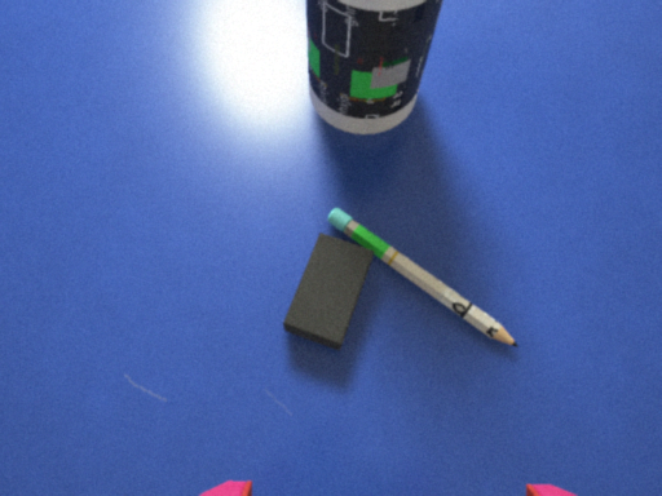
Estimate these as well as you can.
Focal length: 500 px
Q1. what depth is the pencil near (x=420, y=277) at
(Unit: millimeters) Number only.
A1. 257

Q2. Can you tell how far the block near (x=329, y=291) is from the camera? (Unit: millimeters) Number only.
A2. 244

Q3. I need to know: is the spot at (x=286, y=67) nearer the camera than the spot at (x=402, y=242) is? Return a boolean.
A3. False

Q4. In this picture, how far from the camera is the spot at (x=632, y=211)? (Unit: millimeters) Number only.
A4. 284

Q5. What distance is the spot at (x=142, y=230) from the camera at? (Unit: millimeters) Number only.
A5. 273

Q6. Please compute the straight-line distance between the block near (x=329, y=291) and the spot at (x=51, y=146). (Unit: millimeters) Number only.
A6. 188

